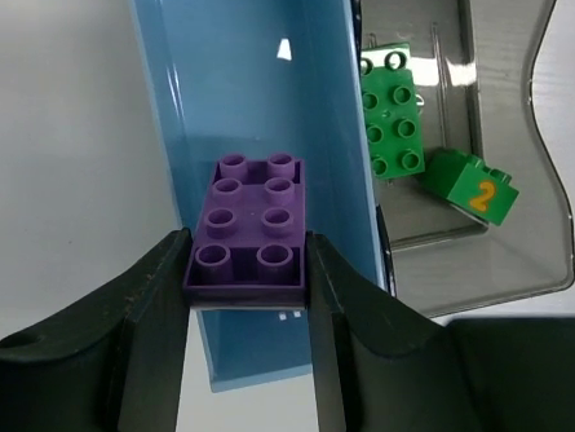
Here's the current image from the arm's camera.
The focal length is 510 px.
Input: If the small green brick located at (388, 89) is ranked as more distant from the camera than the purple brick located at (247, 251), is that ranking wrong or correct?
Output: correct
Input: Were both items moved onto the same ray from the camera without changing their distances, which would be the occluded one, the small green brick located at (388, 89) or the purple brick located at (247, 251)?
Output: the small green brick
Input: If the small green brick located at (388, 89) were moved halfway toward the purple brick located at (247, 251), would it then be left of the purple brick located at (247, 251) in the camera's view?
Output: no
Input: Would a gripper moving from the purple brick located at (247, 251) to the small green brick located at (388, 89) need to go rightward in the frame?
Output: yes
